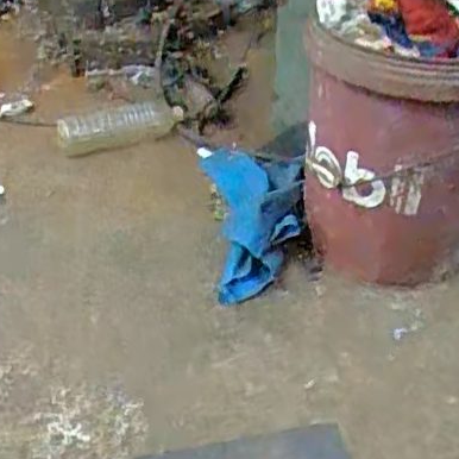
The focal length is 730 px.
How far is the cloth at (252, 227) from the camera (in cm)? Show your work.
Endpoints: (219, 149), (240, 303)
Physical span ≈ 26.4 cm
Span in the image = √((240 - 219)² + (303 - 149)²) = 155 px
Depth = focal length × physical span / span in the image = 730 × 26.4 / 155 = 124.3 cm
